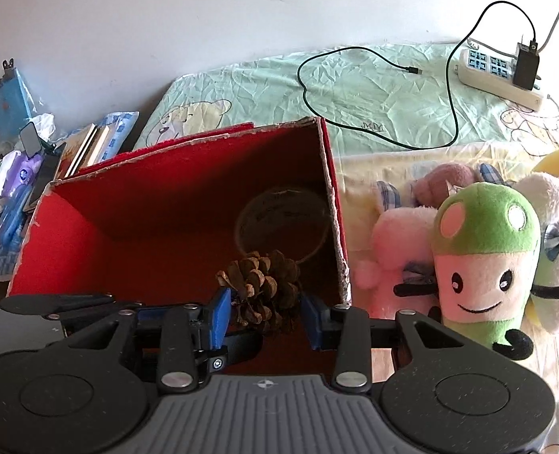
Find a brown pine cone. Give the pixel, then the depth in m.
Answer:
(262, 293), 0.137 m

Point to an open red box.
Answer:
(186, 138)

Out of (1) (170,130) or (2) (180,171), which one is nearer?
(2) (180,171)

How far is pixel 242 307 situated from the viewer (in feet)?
0.446

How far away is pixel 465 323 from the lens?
0.514 ft

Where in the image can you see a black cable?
(305, 93)

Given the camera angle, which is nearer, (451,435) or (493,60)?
(451,435)

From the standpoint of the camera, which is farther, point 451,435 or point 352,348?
point 352,348

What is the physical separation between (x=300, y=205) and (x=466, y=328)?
0.177 meters

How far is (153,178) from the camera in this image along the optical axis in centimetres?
25.8

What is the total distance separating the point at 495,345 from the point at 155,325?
0.197m

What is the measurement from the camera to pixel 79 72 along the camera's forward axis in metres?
0.551

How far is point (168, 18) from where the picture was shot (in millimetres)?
465

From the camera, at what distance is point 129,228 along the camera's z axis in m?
0.329

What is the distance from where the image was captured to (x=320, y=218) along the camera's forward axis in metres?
0.259

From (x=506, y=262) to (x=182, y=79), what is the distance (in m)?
0.665

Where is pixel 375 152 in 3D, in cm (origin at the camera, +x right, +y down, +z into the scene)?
(11.9, -9.2, 34.8)

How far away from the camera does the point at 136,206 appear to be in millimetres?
292

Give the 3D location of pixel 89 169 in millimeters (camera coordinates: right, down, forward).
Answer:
(-188, -57, 247)

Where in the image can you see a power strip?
[500, 78]

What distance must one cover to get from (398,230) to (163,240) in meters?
0.263
